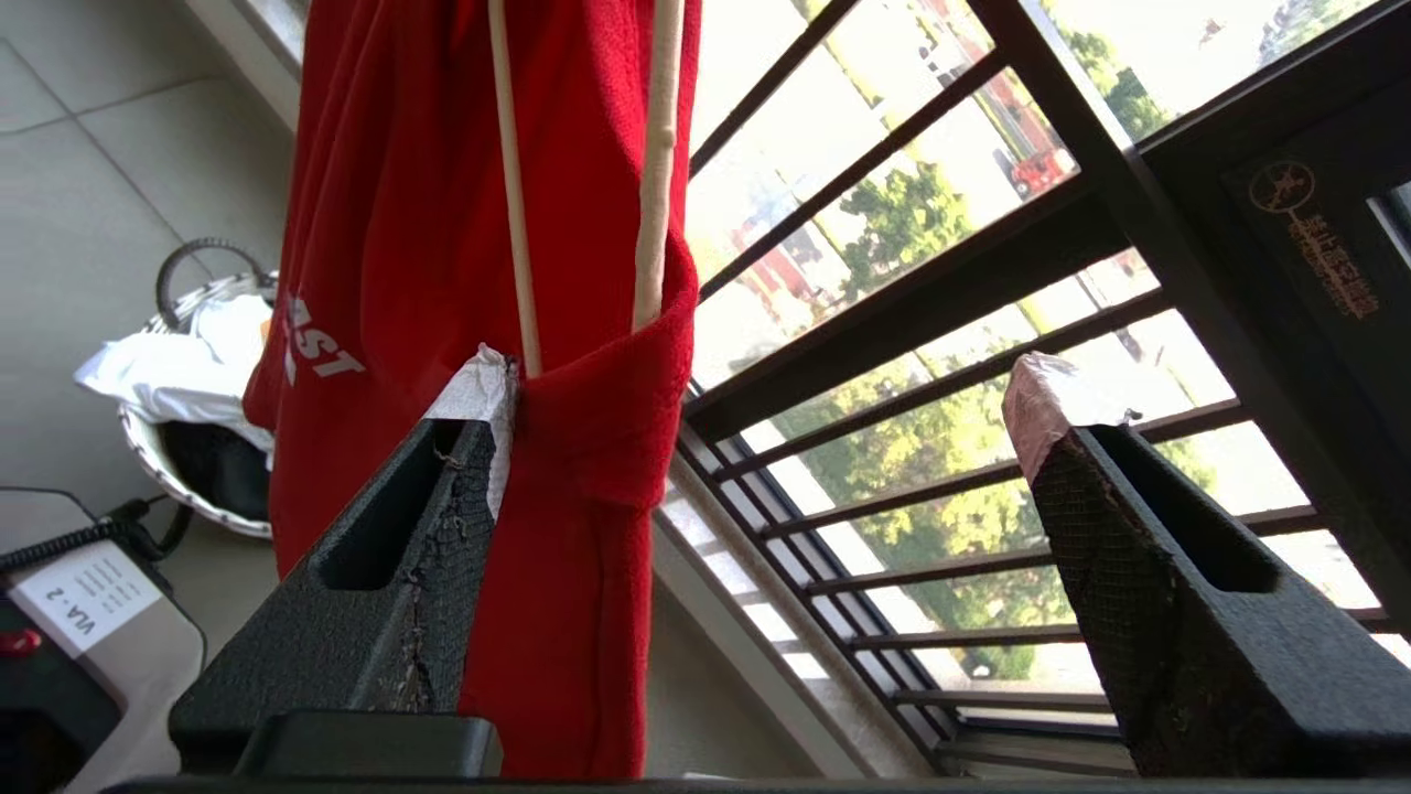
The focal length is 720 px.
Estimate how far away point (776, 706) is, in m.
1.325
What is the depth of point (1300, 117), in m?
0.499
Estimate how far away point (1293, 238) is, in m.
0.531
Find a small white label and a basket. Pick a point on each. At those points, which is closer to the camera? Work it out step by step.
Small white label: pixel (90, 591), depth ≈ 78.5 cm
Basket: pixel (251, 282), depth ≈ 91.6 cm
Compare the depths: 78.5 < 91.6
Answer: small white label
